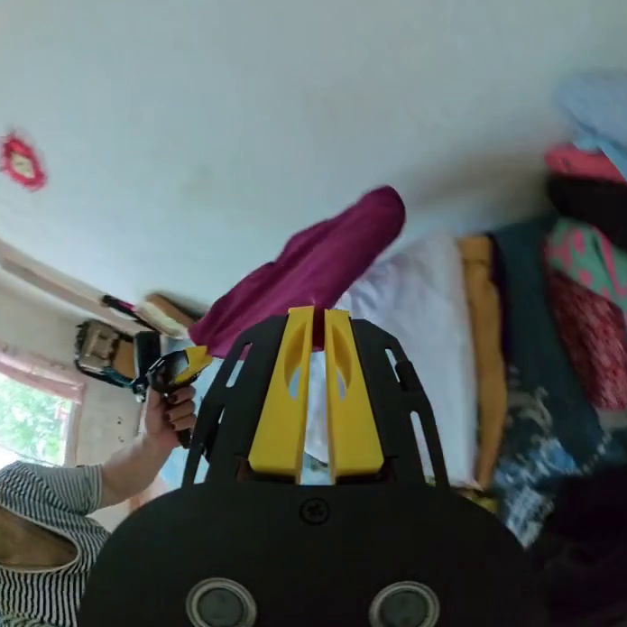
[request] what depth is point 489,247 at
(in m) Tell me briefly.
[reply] 0.464 m, roughly.
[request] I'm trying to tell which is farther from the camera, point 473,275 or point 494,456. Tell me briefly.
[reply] Probably point 473,275.
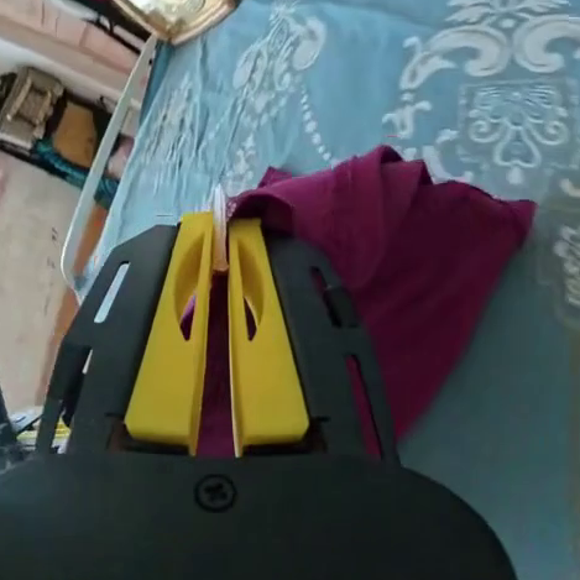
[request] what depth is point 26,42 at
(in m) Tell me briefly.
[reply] 1.863 m, roughly.
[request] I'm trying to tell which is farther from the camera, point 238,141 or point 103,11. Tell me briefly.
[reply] Probably point 103,11.
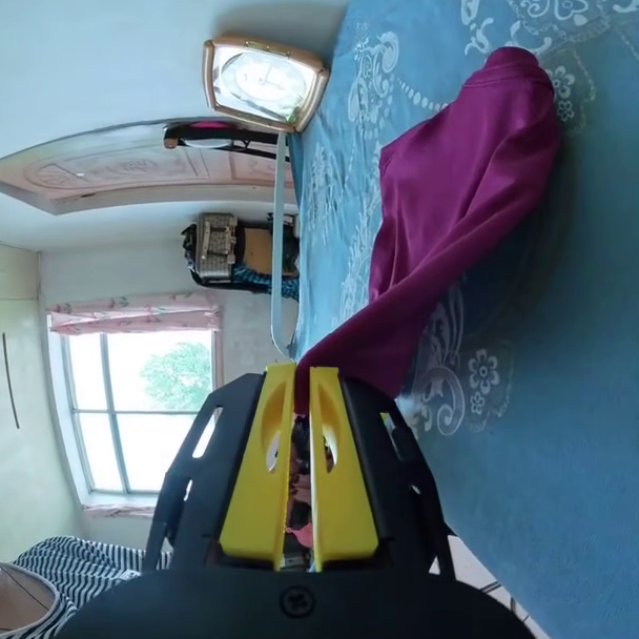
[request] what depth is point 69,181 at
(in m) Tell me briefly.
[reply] 2.151 m, roughly.
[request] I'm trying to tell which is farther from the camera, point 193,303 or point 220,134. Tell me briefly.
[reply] Probably point 193,303.
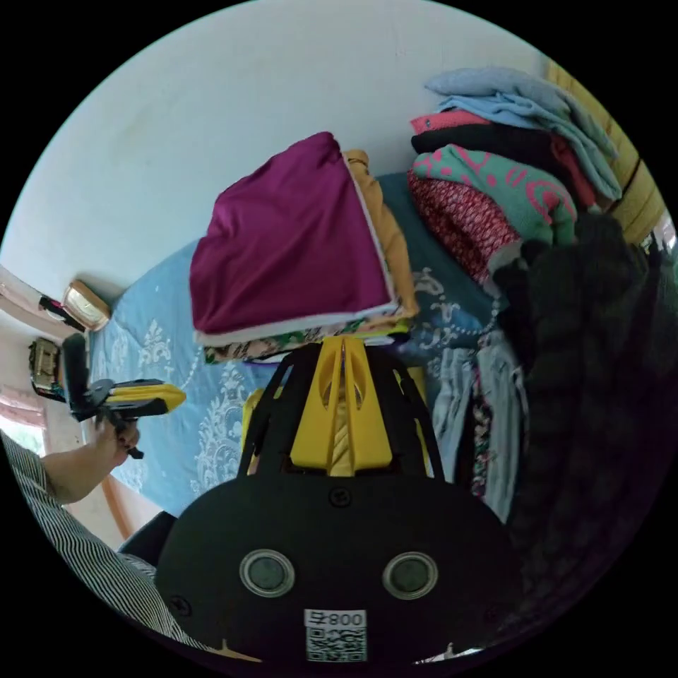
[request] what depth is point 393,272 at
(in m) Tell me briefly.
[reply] 0.287 m, roughly.
